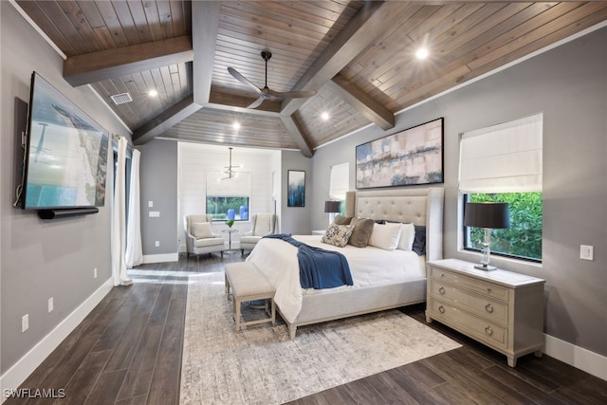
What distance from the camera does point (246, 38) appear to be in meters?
3.16

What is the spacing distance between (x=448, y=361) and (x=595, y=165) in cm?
209

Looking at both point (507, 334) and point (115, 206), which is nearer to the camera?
point (507, 334)

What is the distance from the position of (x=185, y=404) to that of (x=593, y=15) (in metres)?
4.31

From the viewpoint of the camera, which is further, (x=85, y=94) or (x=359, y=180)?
(x=359, y=180)

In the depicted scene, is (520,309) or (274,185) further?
(274,185)

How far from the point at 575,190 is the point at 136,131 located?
22.4 ft

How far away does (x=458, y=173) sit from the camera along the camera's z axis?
11.1ft

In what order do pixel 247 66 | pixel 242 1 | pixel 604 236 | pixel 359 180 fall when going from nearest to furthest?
pixel 604 236 → pixel 242 1 → pixel 247 66 → pixel 359 180

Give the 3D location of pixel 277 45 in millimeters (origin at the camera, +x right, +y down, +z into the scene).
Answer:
(-324, -1959, 3252)

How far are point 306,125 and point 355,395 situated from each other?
5427 millimetres

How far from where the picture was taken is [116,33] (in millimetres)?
2641

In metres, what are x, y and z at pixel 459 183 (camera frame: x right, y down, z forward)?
(2.01, -0.24, 3.36)

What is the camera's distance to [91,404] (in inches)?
70.7

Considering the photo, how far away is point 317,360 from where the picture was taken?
7.70ft

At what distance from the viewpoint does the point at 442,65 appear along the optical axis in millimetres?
3168

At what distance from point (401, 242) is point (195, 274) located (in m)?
3.80

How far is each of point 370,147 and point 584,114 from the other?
9.67ft

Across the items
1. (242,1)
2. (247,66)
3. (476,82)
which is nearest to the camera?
(242,1)

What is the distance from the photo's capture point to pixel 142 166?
581 cm

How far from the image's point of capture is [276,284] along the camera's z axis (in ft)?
10.0

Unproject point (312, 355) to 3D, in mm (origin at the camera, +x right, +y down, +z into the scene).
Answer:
(84, 1424, 2438)

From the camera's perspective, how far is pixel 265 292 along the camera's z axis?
2.89 meters
